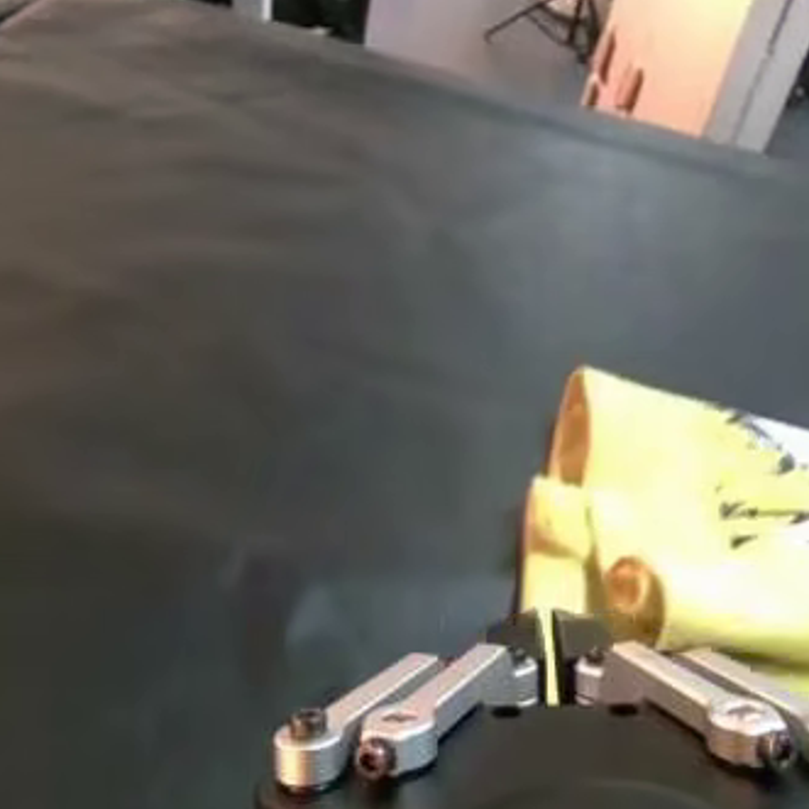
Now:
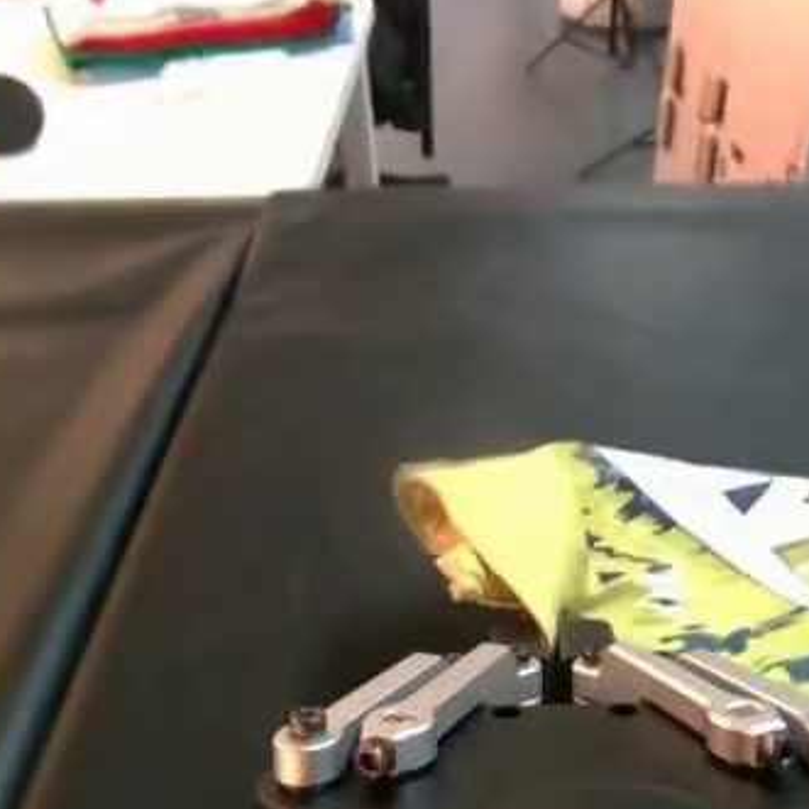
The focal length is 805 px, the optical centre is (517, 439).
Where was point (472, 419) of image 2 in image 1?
[177, 195]
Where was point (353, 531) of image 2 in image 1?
out of view
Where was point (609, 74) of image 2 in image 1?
[566, 63]
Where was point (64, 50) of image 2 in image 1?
out of view
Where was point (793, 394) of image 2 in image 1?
[508, 256]
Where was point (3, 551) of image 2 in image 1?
out of view
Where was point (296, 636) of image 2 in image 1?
out of view
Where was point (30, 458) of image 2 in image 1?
out of view
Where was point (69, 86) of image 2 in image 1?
out of view
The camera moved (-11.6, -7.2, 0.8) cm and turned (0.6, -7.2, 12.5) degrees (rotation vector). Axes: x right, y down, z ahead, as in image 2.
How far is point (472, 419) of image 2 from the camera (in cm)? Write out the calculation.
Match in image 1: (177, 195)
Lens distortion: small
Corrected for the turn = (177, 195) rotated by (-0.6, 7.2, -12.5) degrees = (250, 280)
Disparity in x = 250 − 472 = -222 px
Pixels from centre = 250 − 517 = -267 px
Depth = (focal length × move right − pixels from centre × move ahead) ÷ disparity = (805 × (-11.6) − (-267) × 0.8) ÷ (-222) = (-9338 − (-213.6)) ÷ (-222) = -9124.4 ÷ (-222) = 41.1 cm
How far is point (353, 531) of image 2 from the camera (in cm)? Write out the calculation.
Match in image 1: out of view, so can't triangulate
Depth ≈ 34.9 cm
